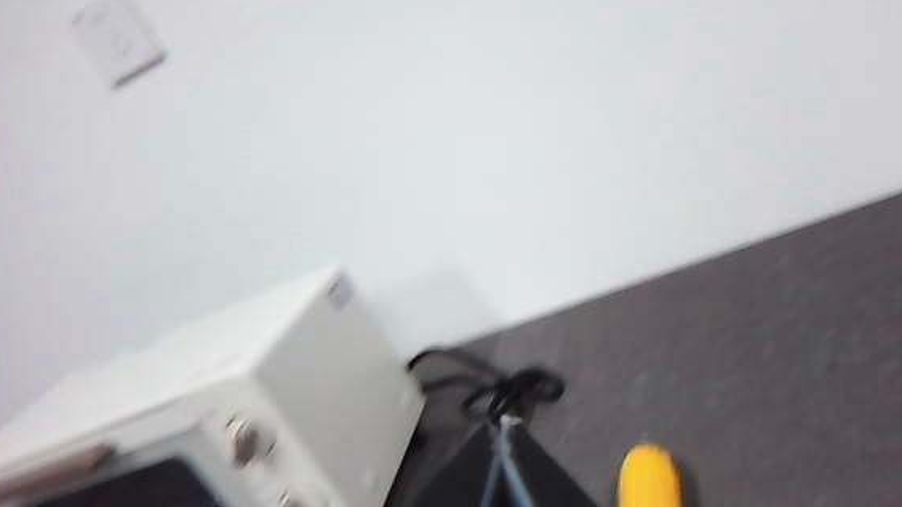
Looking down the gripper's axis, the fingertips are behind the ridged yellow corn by 11.4 in.
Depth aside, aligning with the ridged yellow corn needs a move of 3.7 in right and 8.3 in down.
